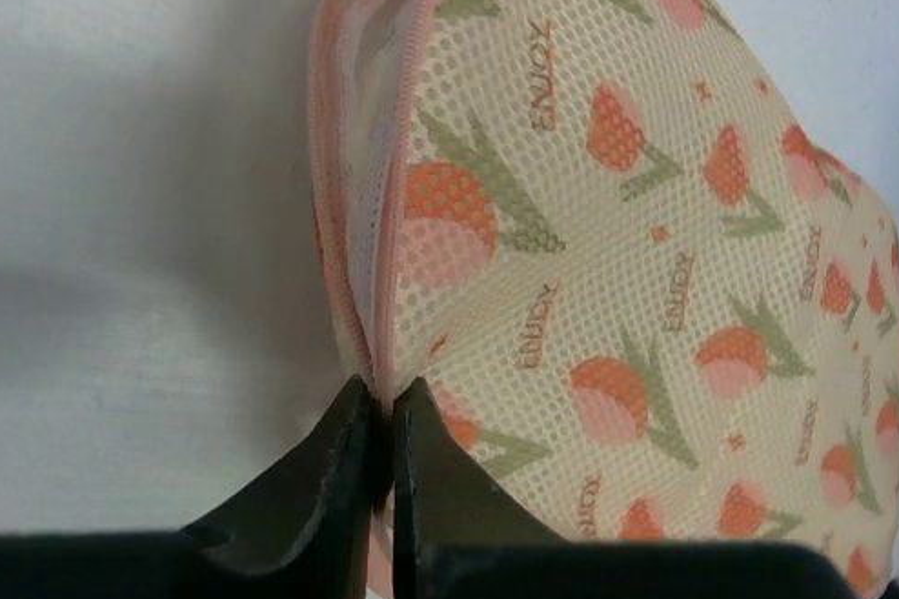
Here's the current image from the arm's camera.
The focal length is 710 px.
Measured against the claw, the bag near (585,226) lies right.
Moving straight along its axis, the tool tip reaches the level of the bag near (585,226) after 4.0 cm.
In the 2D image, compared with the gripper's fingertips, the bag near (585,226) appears higher.
